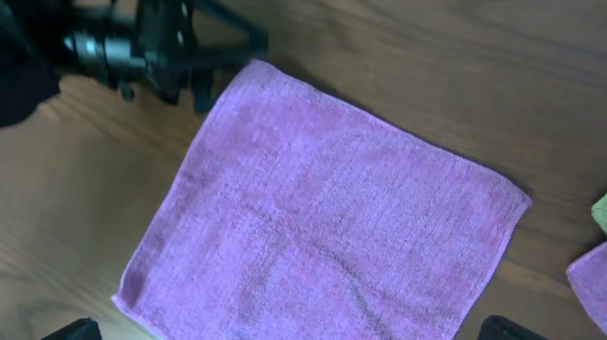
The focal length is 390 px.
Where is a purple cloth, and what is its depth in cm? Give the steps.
Pixel: (313, 265)
Opposite edges: (171, 188), (452, 334)
Size in the image = √((452 − 171)² + (334 − 188)²) = 317 px
Real size ≈ 29.8 cm
Depth = focal length × real size ÷ size in the image = 390 × 29.8 ÷ 317 = 36.7 cm
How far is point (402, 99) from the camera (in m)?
0.378
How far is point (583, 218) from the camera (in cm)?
32.0
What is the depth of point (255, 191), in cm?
39.0
